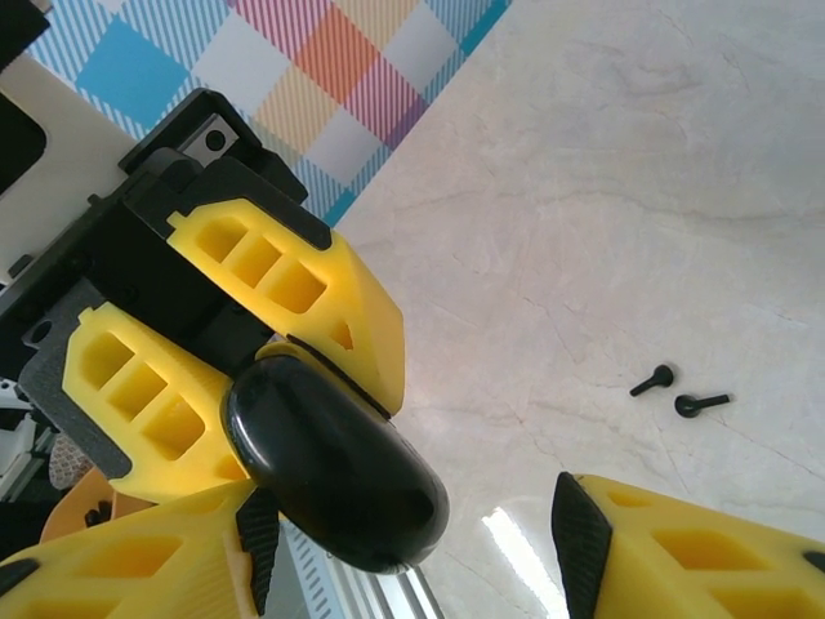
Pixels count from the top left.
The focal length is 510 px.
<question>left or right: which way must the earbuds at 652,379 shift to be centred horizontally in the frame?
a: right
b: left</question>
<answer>b</answer>
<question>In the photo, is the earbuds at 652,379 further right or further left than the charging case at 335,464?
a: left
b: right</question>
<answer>b</answer>
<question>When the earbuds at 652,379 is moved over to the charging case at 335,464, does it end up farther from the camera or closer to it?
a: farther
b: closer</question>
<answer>b</answer>
